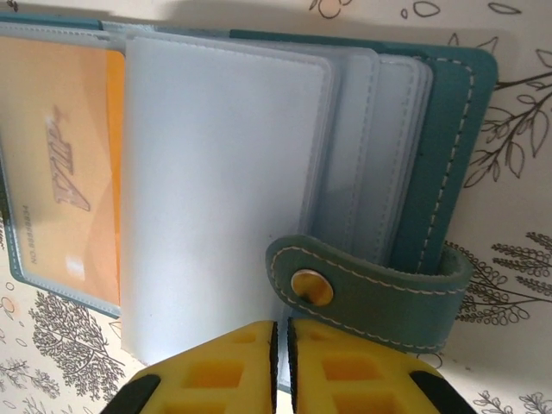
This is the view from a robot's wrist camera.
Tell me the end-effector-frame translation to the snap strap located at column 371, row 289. 1.8 cm to the right, 2.7 cm up and 1.4 cm back
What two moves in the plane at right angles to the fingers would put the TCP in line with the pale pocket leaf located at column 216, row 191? 1.6 cm to the left and 4.0 cm up
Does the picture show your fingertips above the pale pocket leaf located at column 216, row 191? no
